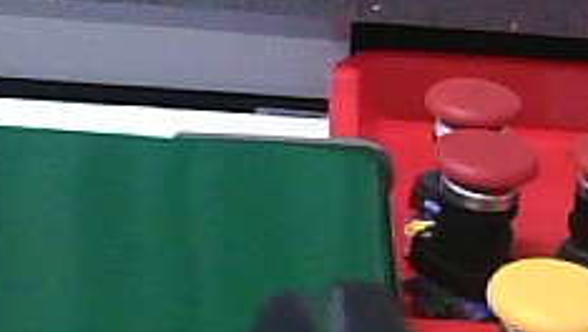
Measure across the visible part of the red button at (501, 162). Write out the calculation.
Physical span ≈ 3.5 cm
Edge pixels: (438, 162), (539, 162)
Span in the image = 539 - 438 = 101 px
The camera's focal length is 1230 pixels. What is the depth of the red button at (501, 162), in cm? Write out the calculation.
Distance from the camera = focal length × physical span / span in the image = 1230 × 3.5 / 101 = 42.6 cm
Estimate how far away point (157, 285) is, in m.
0.36
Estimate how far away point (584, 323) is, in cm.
34.5
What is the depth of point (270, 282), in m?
0.36
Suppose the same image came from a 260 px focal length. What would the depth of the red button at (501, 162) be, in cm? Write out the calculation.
Distance from the camera = focal length × physical span / span in the image = 260 × 3.5 / 101 = 9.0 cm
